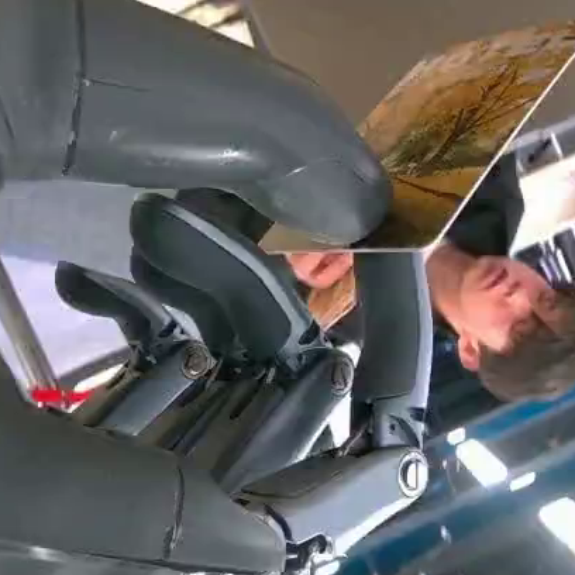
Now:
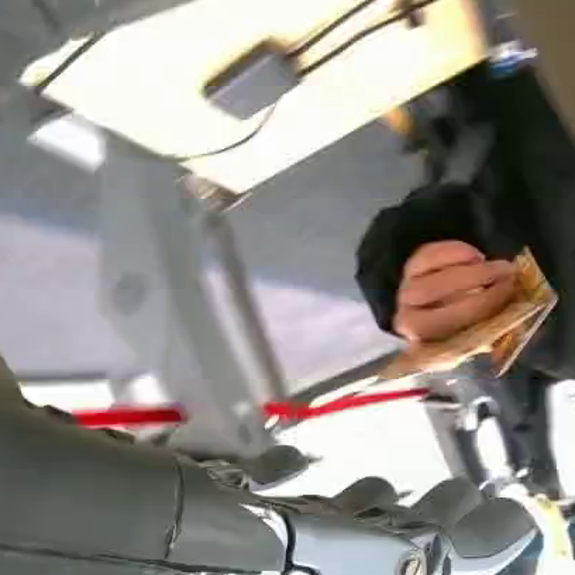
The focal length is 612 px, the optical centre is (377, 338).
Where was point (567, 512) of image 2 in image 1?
hidden
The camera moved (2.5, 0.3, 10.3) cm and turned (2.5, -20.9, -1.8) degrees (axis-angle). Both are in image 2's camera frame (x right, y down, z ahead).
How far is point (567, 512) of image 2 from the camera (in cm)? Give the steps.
Match in image 1: hidden, so can't triangulate
Depth: about 194.5 cm
